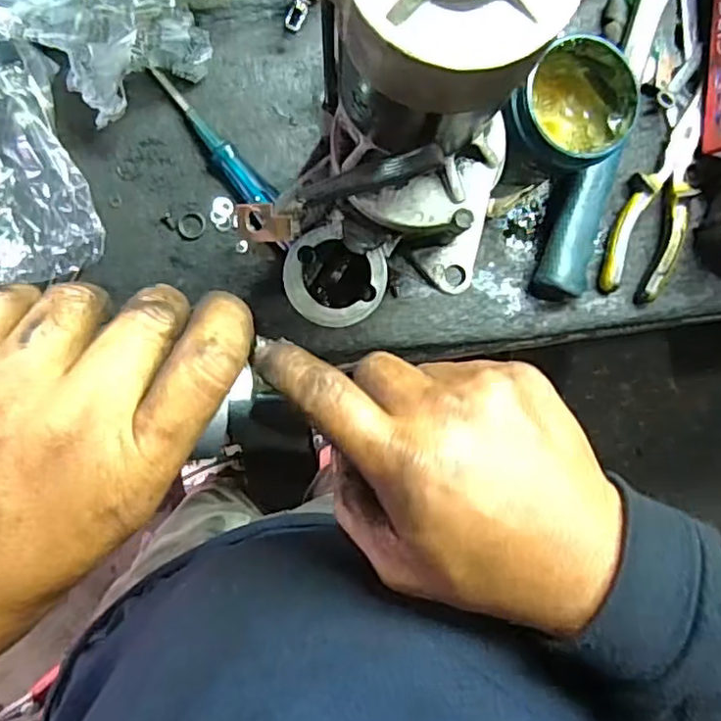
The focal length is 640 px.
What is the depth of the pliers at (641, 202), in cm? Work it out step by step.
Edge pixels: (700, 115), (596, 283)
Real size across the view ~ 16.4 cm
Size in pixels = sqrt((700 - 596)**2 + (283 - 115)**2) = 198 px
Depth = focal length * real size / size in pixels = 640 * 16.4 / 198 = 53.0 cm
